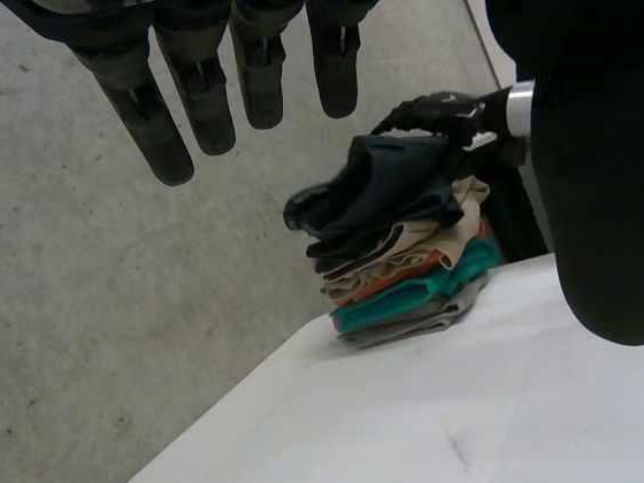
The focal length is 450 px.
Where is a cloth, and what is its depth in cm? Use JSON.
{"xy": [437, 313], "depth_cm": 60.0}
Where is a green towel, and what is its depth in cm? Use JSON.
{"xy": [405, 296], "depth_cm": 59.5}
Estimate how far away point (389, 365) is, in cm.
58.1
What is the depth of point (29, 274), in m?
0.611
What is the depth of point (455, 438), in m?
0.387
